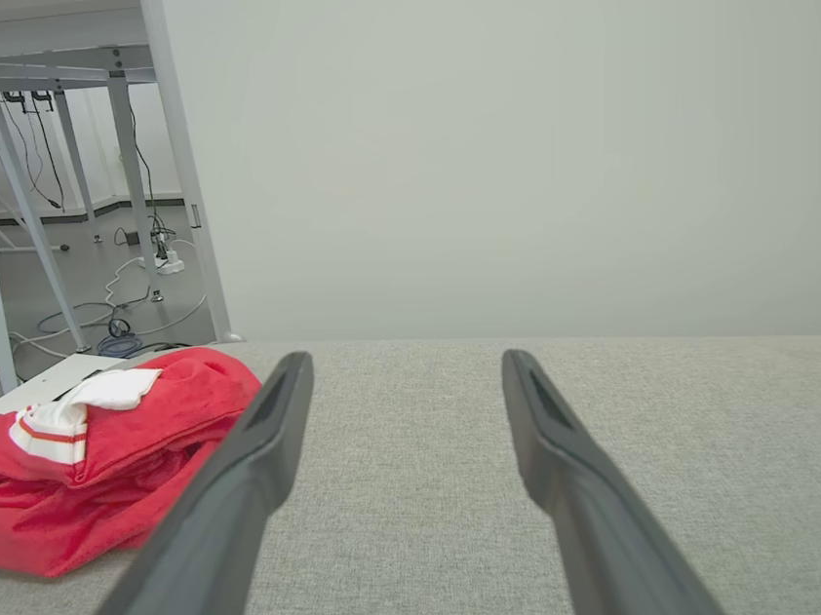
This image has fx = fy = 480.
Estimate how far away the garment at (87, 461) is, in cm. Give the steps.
Actual size ≈ 9.0 cm
Edge pixels: (63, 393), (119, 549)
Size in the image = √((119 - 63)² + (549 - 393)²) = 166 px
Depth = focal length × actual size / size in the image = 480 × 9.0 / 166 = 26.0 cm
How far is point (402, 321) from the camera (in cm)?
74.9
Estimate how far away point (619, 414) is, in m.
0.34
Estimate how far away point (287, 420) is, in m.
0.08
